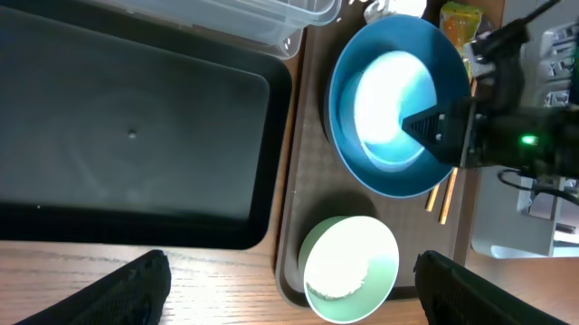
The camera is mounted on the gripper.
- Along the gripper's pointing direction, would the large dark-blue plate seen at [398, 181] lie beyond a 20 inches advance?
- No.
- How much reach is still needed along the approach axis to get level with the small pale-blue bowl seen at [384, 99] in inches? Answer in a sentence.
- Moving straight along its axis, the tool tip reaches the level of the small pale-blue bowl seen at [384, 99] after 11.2 inches.
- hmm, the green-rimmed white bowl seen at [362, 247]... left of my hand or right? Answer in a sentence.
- With respect to the fingers, the green-rimmed white bowl seen at [362, 247] is located on the right.
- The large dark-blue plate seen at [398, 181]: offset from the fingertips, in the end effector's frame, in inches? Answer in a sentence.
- The hand-frame displacement from the fingertips to the large dark-blue plate seen at [398, 181] is 5.1 inches to the right, 4.1 inches down and 9.5 inches forward.
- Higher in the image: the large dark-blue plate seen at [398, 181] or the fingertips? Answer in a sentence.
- In the image, the large dark-blue plate seen at [398, 181] appears higher than the fingertips.
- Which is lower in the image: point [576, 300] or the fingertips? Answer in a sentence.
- In the image, point [576, 300] appears lower than the fingertips.
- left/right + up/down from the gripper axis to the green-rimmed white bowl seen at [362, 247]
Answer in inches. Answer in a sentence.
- The in-plane displacement from the gripper axis to the green-rimmed white bowl seen at [362, 247] amounts to 3.3 inches to the right and 6.9 inches down.
